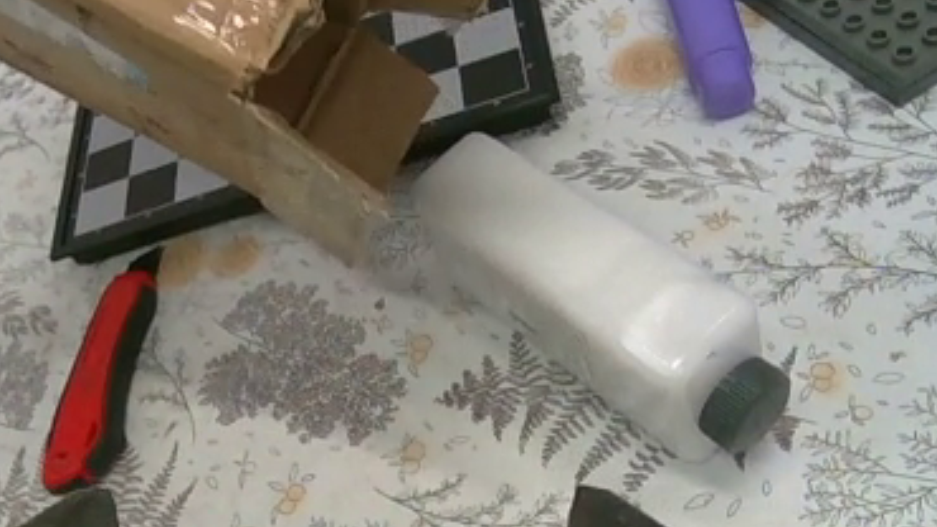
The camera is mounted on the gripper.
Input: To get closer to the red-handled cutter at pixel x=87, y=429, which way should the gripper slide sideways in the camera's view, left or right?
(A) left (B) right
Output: A
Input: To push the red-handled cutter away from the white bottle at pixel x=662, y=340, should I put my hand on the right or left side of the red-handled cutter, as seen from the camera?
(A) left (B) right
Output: B
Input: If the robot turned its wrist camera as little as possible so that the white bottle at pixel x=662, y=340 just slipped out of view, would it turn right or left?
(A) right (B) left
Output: B
